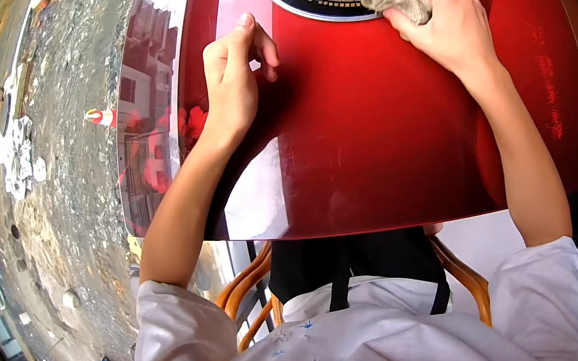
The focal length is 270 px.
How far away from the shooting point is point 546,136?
0.787 ft

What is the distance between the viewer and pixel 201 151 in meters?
0.272

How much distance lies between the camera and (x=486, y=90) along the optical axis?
206 millimetres

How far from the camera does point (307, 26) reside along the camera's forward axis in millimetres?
347

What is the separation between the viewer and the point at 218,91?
0.776ft

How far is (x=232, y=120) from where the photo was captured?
249 mm

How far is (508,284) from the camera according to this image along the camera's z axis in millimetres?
228

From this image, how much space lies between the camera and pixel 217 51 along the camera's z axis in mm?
222

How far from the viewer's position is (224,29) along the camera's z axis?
81.73 inches
